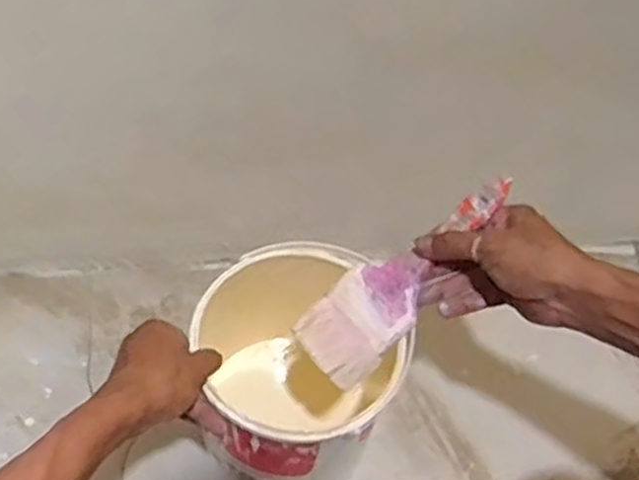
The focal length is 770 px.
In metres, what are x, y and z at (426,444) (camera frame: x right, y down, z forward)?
(0.104, 0.203, 0.772)

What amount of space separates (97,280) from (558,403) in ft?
1.66

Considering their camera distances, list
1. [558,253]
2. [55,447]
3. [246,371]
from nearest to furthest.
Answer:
[55,447], [558,253], [246,371]

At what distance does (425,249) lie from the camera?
1.980 ft

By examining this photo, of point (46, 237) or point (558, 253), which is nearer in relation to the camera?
point (558, 253)

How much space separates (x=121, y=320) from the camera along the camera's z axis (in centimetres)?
81.8

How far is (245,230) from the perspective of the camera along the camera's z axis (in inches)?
33.30

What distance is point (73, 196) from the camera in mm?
776

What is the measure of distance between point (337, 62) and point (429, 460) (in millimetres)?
389

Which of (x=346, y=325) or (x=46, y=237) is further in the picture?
(x=46, y=237)

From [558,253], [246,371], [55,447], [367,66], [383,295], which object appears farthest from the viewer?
[246,371]

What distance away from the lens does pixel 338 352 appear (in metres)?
0.61

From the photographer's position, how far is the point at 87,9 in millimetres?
620

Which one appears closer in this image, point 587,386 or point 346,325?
point 346,325

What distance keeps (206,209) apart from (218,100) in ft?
0.49

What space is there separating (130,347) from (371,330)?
0.609 ft

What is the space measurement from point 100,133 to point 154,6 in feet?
0.50

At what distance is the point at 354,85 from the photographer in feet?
2.28

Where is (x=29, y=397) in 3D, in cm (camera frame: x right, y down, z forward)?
(-30.0, 16.2, 76.0)

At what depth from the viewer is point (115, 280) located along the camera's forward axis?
2.755 ft

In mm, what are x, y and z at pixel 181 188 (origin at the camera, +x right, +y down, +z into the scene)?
(-143, -53, 792)

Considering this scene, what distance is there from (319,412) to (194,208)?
0.25 meters

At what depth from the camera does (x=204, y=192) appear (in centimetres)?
80.3
